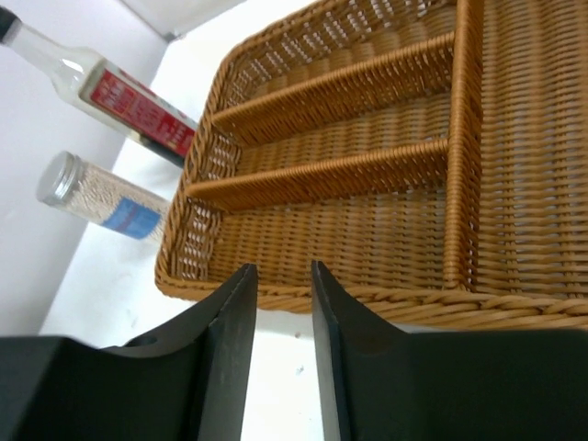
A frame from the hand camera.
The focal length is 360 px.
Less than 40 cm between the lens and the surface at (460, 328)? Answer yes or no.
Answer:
yes
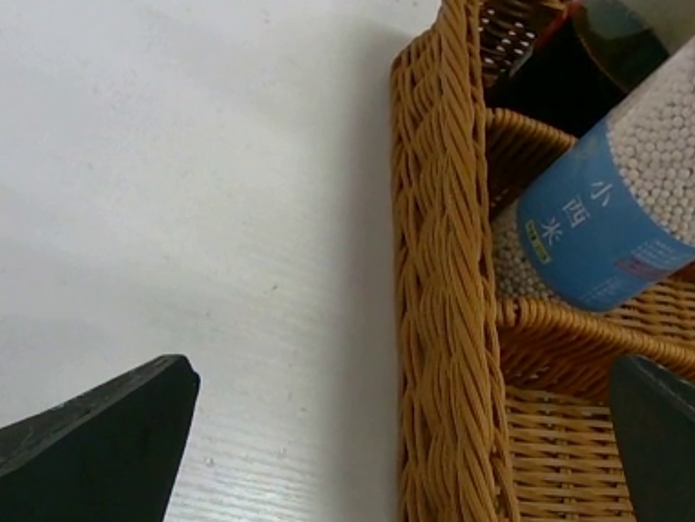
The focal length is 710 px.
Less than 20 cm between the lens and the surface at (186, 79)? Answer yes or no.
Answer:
no
